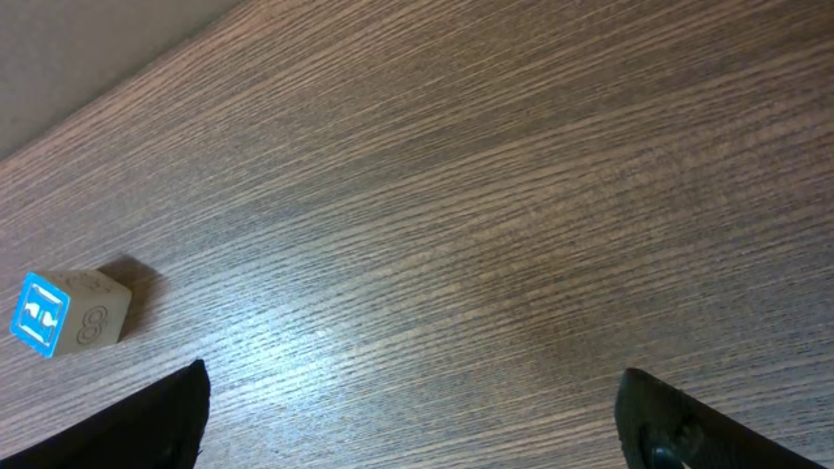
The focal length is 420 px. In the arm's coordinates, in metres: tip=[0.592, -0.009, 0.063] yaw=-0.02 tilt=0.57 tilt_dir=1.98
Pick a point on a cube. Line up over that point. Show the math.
Cube: at (71, 312)
Going straight down, the gripper lands at: (460, 339)
Gap right in the image: about -0.161 m
Gap up in the image: about 0.008 m
Image right, in the arm's axes = (cos(yaw), sin(yaw)) = (cos(-0.02), sin(-0.02)) = (1.000, -0.020)
Image up, in the arm's axes = (-sin(yaw), cos(yaw)) = (0.020, 1.000)
Move = gap right * image right + gap up * image up = -0.161 * (1.000, -0.020) + 0.008 * (0.020, 1.000) = (-0.161, 0.011) m
New position = tip + move = (0.592, -0.009) + (-0.161, 0.011) = (0.431, 0.002) m
Distance to move = sqrt((-0.161)^2 + 0.011^2) = 0.161 m
Already lined up (within 0.02 m)? 0.161 >= 0.02, so no
